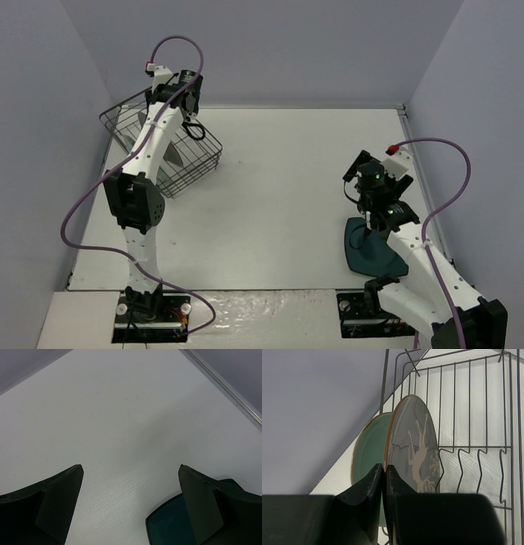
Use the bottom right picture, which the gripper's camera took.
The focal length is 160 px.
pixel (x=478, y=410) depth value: 339 millimeters
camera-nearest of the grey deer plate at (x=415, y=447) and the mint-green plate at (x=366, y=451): The grey deer plate
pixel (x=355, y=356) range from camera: 341 millimeters
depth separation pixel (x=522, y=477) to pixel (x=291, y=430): 72 millimeters
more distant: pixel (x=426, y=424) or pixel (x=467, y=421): Pixel (x=467, y=421)
